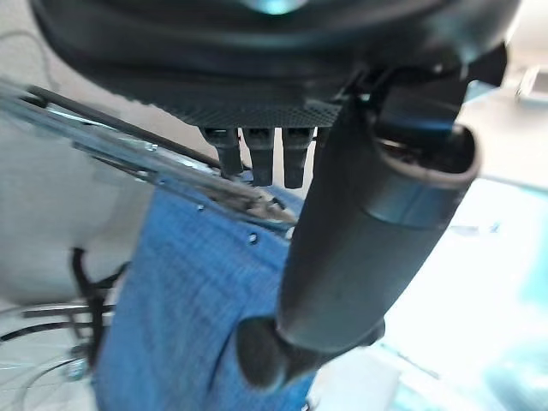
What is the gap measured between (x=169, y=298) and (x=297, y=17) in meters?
0.384

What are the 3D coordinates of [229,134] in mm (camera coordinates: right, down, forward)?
(-28, -38, 123)

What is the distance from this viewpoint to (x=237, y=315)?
0.936 feet

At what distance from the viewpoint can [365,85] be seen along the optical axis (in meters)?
0.048

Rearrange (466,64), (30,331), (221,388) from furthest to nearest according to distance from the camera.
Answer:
(30,331) > (221,388) > (466,64)

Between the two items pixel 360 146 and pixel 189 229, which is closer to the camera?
pixel 360 146

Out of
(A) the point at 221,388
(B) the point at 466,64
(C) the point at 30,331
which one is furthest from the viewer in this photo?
(C) the point at 30,331

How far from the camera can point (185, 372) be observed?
0.308m

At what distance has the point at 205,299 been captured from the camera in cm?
31.4

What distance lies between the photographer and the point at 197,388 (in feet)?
0.957

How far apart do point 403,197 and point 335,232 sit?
0.64 inches

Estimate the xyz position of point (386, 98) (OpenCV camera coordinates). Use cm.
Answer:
(1.7, -2.0, 4.6)

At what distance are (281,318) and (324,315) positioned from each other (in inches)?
0.63

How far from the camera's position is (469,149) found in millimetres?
48

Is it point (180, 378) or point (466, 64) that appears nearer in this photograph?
point (466, 64)

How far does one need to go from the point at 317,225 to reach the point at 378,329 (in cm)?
4.2

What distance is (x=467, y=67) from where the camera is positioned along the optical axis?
0.149ft

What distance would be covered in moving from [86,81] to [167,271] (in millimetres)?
459

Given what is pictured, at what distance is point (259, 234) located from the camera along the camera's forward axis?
30.9 centimetres

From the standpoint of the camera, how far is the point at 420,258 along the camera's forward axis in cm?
5.6

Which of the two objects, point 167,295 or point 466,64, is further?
point 167,295

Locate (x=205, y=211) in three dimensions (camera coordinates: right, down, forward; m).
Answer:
(-0.115, -0.002, 0.360)

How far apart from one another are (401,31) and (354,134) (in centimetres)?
1.7
